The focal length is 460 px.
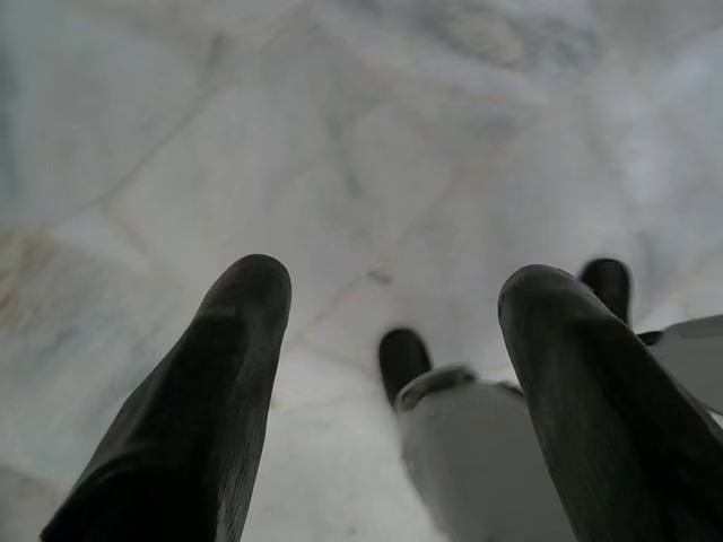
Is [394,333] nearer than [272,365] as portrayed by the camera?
No

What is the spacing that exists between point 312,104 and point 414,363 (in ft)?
1.237

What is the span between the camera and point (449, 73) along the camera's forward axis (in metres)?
0.629

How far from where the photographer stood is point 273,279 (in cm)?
9.8

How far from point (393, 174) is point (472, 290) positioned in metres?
0.196

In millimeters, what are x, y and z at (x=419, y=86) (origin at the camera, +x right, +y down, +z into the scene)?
(76, -255, 628)

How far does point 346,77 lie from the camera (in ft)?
2.057

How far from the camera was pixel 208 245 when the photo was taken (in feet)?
2.073

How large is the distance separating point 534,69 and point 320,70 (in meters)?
0.298

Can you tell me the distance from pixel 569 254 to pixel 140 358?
0.617 meters

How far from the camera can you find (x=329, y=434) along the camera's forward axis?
636mm

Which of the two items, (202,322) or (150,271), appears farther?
(150,271)

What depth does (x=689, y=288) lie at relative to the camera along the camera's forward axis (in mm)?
643

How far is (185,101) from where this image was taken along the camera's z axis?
636 millimetres

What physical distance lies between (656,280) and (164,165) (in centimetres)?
71.1

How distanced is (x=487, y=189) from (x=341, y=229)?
0.210 metres

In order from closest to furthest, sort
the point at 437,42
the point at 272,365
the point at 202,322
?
the point at 202,322 < the point at 272,365 < the point at 437,42

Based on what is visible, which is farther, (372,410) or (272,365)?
(372,410)

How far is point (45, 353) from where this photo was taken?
25.16 inches

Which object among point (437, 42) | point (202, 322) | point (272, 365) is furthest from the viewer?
point (437, 42)

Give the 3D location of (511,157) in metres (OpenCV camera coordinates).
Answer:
(0.204, -0.158, 0.634)

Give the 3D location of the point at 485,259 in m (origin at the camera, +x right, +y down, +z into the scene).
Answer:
(0.169, -0.017, 0.638)

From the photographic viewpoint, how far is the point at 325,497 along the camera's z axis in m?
0.638
